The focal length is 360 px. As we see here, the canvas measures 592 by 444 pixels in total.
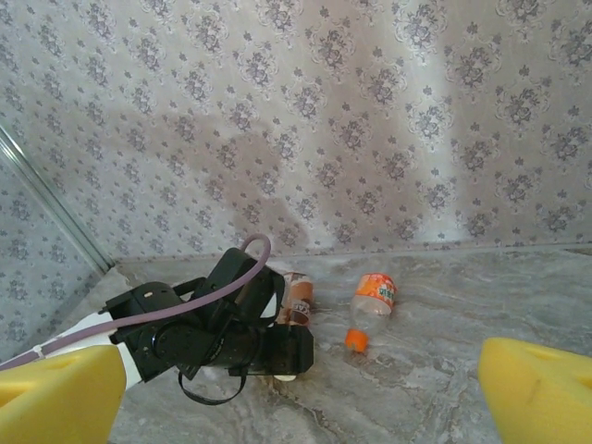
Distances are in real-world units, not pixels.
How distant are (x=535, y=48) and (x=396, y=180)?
0.815ft

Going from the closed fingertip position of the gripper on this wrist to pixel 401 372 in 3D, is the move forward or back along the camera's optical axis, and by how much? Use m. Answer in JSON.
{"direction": "forward", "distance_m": 0.379}

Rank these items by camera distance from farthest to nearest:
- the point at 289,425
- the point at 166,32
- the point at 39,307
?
the point at 39,307
the point at 166,32
the point at 289,425

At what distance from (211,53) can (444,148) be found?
14.95 inches

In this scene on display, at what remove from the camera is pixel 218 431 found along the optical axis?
18.95 inches

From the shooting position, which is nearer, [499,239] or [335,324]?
[335,324]

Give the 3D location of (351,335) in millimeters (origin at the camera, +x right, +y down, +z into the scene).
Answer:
(76, 157, 503)

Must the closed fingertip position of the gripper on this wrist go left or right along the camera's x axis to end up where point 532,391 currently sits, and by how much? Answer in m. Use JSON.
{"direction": "right", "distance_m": 0.048}

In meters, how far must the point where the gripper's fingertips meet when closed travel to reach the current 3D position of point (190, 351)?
0.270

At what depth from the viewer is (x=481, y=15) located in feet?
1.407

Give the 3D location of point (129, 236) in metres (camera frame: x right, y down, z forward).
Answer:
(-0.409, 0.034, 0.875)

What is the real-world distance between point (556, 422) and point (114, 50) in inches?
27.50

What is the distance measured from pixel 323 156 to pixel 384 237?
0.633 feet

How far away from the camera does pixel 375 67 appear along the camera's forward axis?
496mm

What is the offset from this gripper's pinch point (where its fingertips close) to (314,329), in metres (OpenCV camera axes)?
(0.027, 0.134, 0.477)

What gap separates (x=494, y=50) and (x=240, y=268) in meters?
0.410

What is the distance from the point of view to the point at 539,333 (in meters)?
0.459

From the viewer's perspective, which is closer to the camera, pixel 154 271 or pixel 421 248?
pixel 421 248

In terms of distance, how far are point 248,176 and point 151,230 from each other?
1.049 ft

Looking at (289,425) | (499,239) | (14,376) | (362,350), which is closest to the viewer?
(14,376)

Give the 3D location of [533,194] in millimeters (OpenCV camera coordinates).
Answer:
(360, -42, 545)

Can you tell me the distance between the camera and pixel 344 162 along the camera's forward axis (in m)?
0.597

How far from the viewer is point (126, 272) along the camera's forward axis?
2.897 ft

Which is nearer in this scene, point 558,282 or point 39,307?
point 558,282

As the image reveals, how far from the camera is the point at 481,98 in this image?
1.589 ft

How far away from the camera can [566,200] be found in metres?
0.538

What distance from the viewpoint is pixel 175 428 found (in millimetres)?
503
